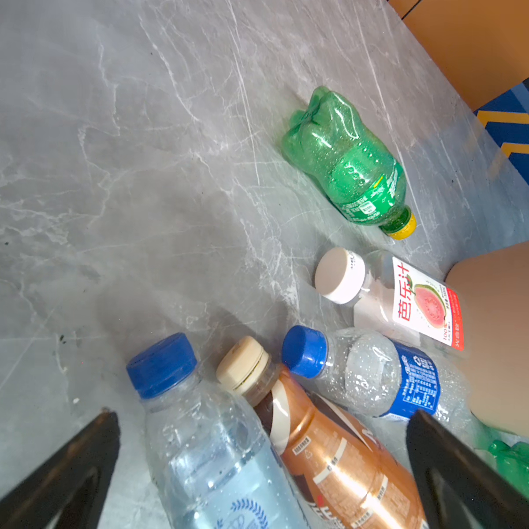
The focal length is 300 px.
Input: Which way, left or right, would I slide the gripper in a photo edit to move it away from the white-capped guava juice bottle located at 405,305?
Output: left
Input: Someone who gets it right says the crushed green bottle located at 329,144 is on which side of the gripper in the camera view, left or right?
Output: right
